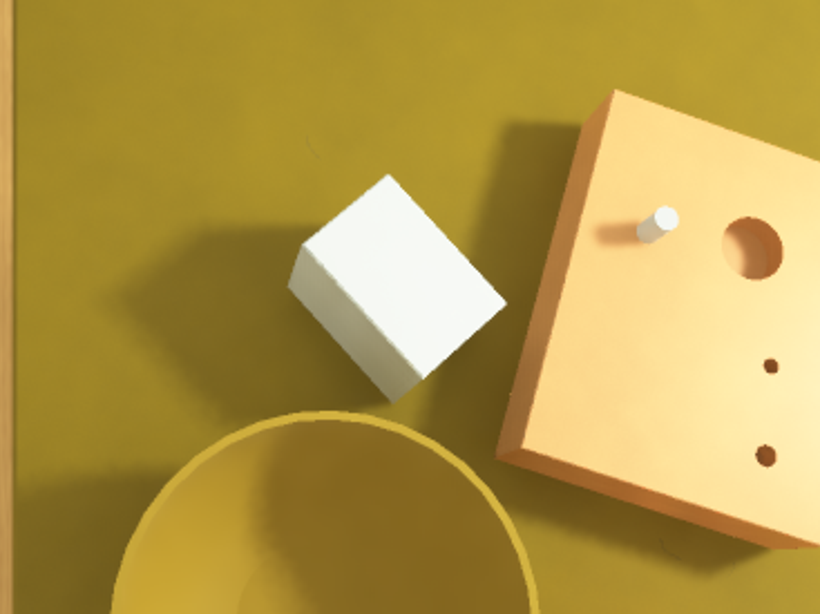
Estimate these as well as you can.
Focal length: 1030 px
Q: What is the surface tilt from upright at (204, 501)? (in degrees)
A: 28°.
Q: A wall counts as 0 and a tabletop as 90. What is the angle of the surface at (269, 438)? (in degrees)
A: 12°.
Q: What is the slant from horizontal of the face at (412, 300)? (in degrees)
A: 0°.
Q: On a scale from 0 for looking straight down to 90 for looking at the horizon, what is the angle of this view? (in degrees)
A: 19°.
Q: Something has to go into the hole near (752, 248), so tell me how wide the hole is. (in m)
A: 0.03 m.
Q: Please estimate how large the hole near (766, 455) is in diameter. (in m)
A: 0.01 m.
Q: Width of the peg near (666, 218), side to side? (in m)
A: 0.01 m.
